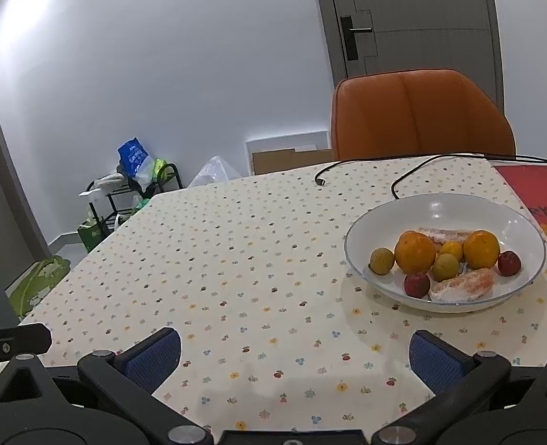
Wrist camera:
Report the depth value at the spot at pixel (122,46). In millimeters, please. 1844mm
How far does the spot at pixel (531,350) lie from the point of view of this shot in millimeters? 218mm
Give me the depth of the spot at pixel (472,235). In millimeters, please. 320mm
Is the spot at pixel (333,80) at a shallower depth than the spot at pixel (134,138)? yep
